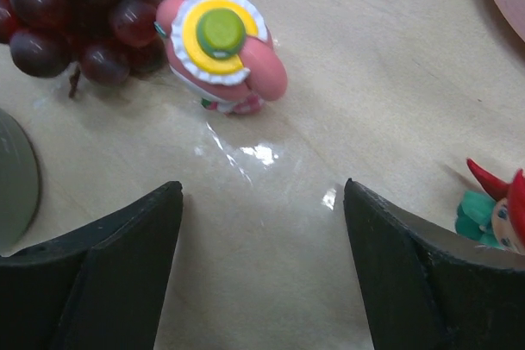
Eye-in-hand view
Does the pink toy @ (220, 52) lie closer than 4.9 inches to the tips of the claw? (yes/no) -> Yes.
